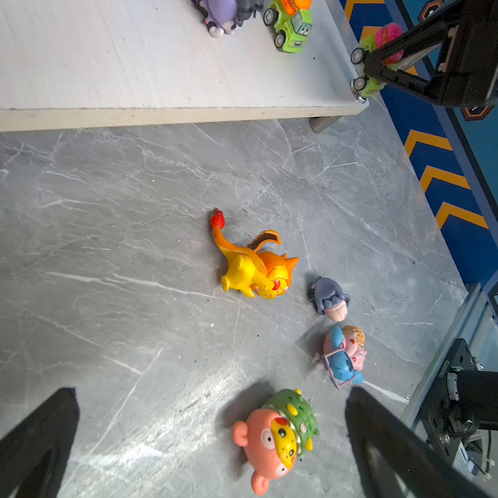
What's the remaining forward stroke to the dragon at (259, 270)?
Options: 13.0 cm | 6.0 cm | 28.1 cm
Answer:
13.0 cm
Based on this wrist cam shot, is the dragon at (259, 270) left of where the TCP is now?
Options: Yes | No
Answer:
No
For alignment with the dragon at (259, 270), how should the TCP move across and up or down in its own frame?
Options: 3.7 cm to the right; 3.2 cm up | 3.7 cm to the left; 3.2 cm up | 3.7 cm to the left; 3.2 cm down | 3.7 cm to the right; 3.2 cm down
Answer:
3.7 cm to the right; 3.2 cm down
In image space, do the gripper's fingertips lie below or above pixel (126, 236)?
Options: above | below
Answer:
below
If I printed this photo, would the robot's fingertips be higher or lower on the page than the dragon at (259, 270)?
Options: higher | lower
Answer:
lower
